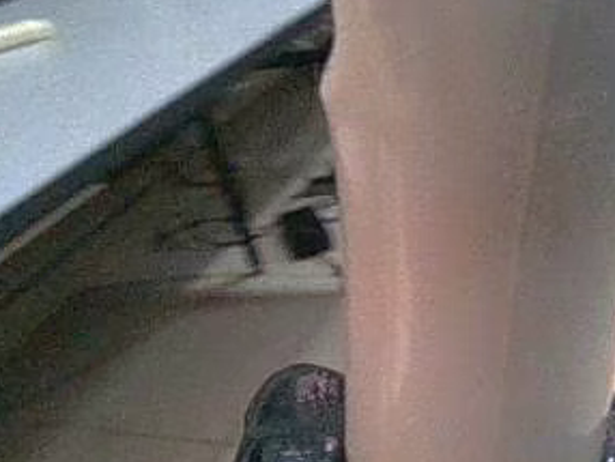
Q: So how far away from us is the broom handle @ x=506, y=310 in this picture (mm)?
A: 57
Q: Checking: how far is the point at x=613, y=450 from my camera right now (mm)?
A: 74
Q: Check if the point at x=523, y=353 is closer to camera than the point at x=20, y=44.
A: Yes
Q: Guess how far the point at x=385, y=454 is from the lens. Report lengths in mm.
A: 65
